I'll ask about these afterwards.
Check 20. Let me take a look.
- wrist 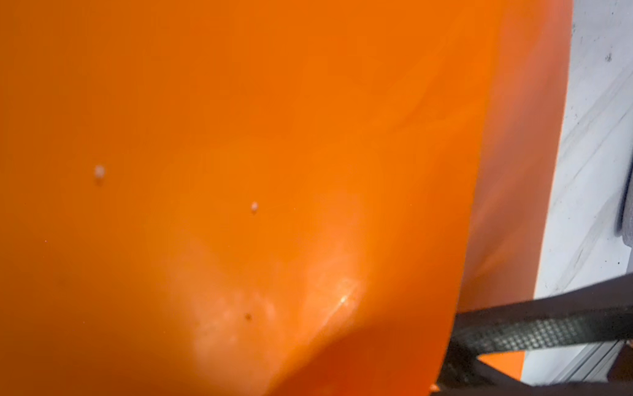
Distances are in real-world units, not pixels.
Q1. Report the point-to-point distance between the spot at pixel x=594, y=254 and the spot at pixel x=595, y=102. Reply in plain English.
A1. My estimate is 0.161 m.

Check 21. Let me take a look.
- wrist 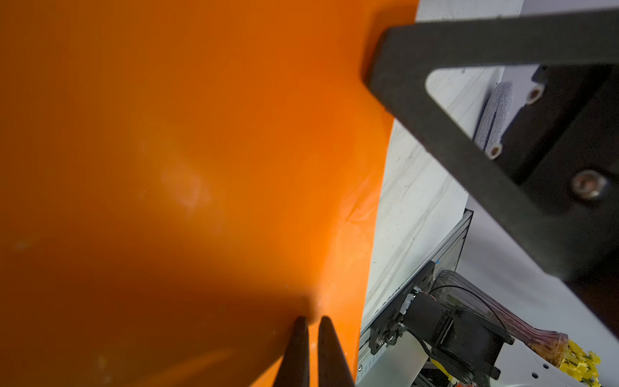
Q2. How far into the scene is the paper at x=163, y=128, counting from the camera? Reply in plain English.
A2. Its depth is about 0.047 m.

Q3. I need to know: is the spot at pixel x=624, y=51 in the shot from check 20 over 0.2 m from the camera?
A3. Yes.

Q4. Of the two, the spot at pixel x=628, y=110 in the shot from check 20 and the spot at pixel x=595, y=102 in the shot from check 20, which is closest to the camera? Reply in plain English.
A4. The spot at pixel x=595, y=102 in the shot from check 20 sits closer.

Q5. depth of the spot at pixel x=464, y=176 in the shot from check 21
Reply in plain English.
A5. About 0.069 m from the camera.

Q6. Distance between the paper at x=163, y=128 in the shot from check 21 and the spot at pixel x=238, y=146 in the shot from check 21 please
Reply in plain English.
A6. Approximately 0.014 m.

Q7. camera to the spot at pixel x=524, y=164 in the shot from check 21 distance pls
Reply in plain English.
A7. Roughly 0.079 m from the viewpoint.

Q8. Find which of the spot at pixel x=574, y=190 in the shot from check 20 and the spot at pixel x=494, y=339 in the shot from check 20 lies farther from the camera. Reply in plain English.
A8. The farther one is the spot at pixel x=574, y=190 in the shot from check 20.

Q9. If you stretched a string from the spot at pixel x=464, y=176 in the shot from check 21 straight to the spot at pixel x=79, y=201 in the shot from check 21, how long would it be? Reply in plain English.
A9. I get 0.090 m.

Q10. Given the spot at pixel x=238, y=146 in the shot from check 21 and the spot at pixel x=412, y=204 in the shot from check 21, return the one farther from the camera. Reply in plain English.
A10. Probably the spot at pixel x=412, y=204 in the shot from check 21.

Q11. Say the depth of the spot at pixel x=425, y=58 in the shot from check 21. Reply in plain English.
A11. I'd estimate 0.059 m.

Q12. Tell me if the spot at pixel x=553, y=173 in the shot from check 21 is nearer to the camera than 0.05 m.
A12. No.

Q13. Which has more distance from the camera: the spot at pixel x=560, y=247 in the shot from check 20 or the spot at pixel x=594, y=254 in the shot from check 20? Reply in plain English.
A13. The farther one is the spot at pixel x=594, y=254 in the shot from check 20.

